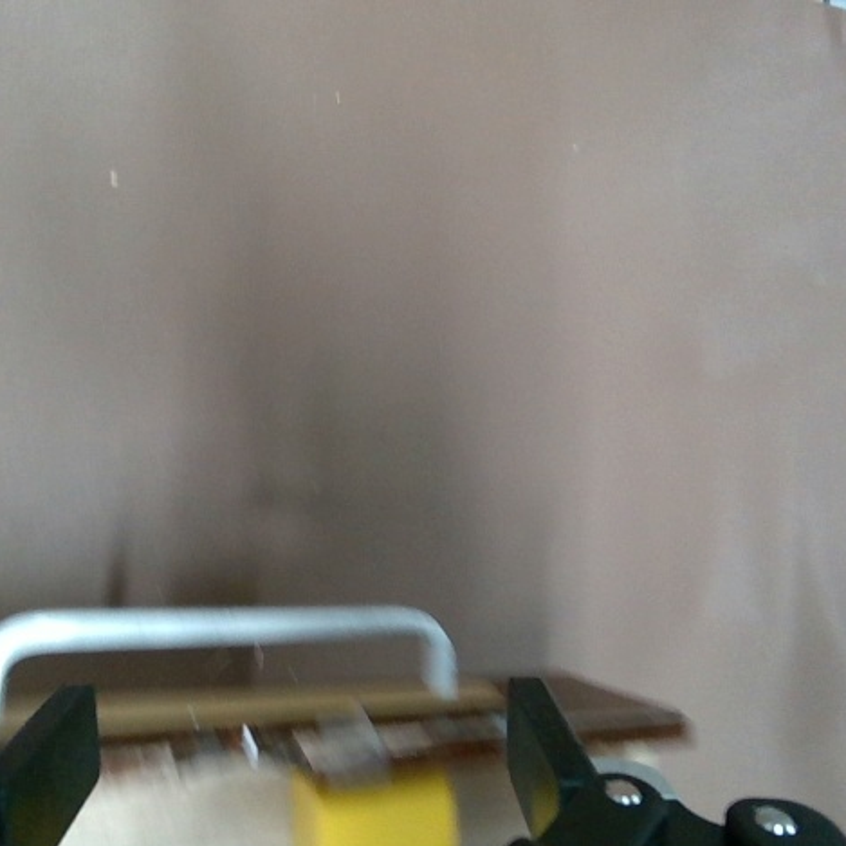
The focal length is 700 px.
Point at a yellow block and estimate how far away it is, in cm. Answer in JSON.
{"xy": [374, 819], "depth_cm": 24.1}
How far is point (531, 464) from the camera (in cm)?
45.6
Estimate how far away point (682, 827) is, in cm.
10.2
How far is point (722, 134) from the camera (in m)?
0.52
